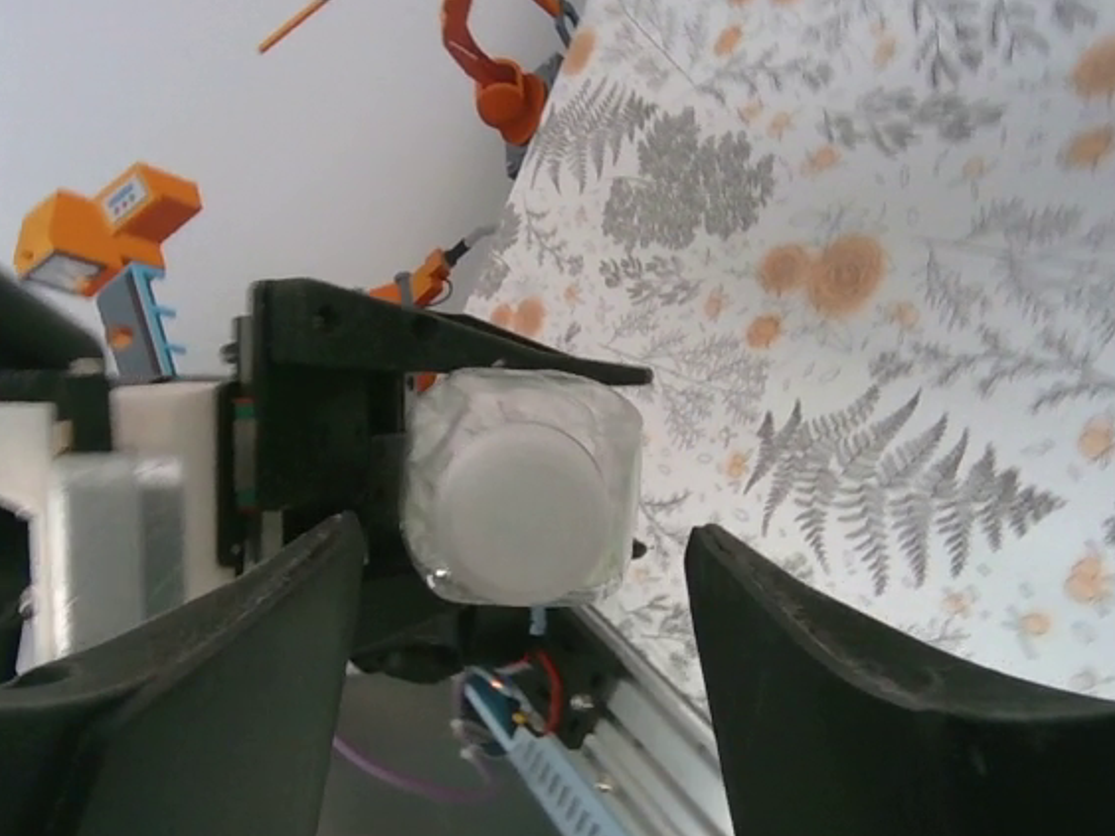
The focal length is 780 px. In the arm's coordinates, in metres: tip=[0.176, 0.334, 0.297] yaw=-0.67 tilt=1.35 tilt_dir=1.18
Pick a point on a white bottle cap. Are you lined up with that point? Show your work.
White bottle cap: pixel (520, 516)
Spot straight below the gripper: (522, 535)
Gap right in the picture ≈ 0.011 m
Gap up in the picture ≈ 0.000 m
Picture right, in the arm's axes = (cos(yaw), sin(yaw)) = (cos(-0.67), sin(-0.67)) = (0.784, -0.621)
Picture up, in the arm's axes = (-sin(yaw), cos(yaw)) = (0.621, 0.784)
Move = gap right · picture right + gap up · picture up = 0.011 · (0.784, -0.621) + 0.000 · (0.621, 0.784) = (0.009, -0.007) m
New position = tip + move = (0.176, 0.334) + (0.009, -0.007) = (0.185, 0.327) m
Distance to move = √(0.009² + (-0.007)²) = 0.011 m
Lined up (within 0.02 m)? 0.011 < 0.02, so yes
